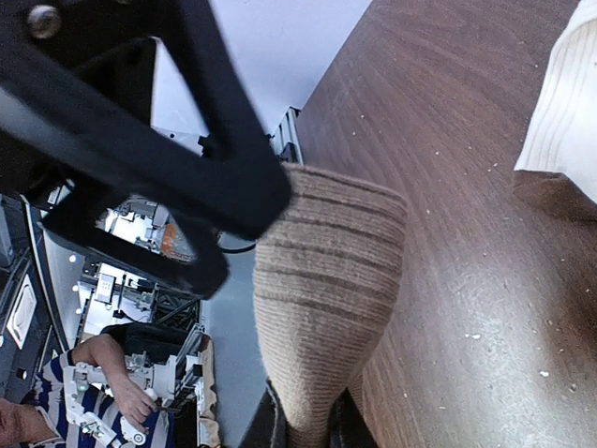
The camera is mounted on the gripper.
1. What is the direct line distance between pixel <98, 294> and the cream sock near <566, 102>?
3.771 m
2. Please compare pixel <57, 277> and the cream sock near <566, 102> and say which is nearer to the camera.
the cream sock near <566, 102>
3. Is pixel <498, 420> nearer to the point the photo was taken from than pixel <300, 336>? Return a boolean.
false
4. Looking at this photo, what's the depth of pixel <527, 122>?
0.162 m
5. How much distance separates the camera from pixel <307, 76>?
0.562 m
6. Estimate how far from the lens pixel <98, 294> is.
2.958 m
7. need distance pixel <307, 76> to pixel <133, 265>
0.552 m
